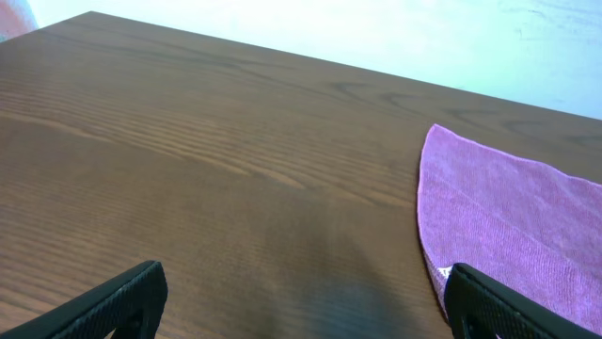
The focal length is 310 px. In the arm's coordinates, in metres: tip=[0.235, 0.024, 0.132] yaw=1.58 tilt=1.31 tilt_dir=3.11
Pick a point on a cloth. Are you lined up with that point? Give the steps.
Cloth: at (511, 213)
Spot straight below the gripper: below the image
Error right in the image ≈ 0.259 m
Error up in the image ≈ 0.176 m
Image right, in the arm's axes = (cos(yaw), sin(yaw)) = (cos(1.58), sin(1.58)) = (-0.009, 1.000)
Image up, in the arm's axes = (-sin(yaw), cos(yaw)) = (-1.000, -0.009)
Move = error right * image right + error up * image up = 0.259 * (-0.009, 1.000) + 0.176 * (-1.000, -0.009) = (-0.178, 0.257) m
Target = tip + move = (0.235, 0.024) + (-0.178, 0.257) = (0.057, 0.281) m
Distance to move = sqrt((-0.178)^2 + 0.257^2) = 0.313 m
Lined up (within 0.02 m)? 0.313 >= 0.02, so no
